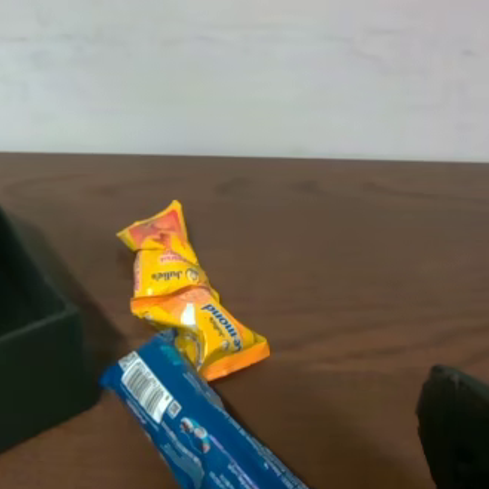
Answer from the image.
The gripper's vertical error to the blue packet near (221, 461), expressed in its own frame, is 116 mm down.
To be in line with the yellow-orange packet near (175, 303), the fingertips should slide 6 mm to the left.
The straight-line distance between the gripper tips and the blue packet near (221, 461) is 144 mm.
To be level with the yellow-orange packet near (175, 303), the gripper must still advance 198 mm.
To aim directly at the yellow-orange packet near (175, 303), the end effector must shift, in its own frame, down.
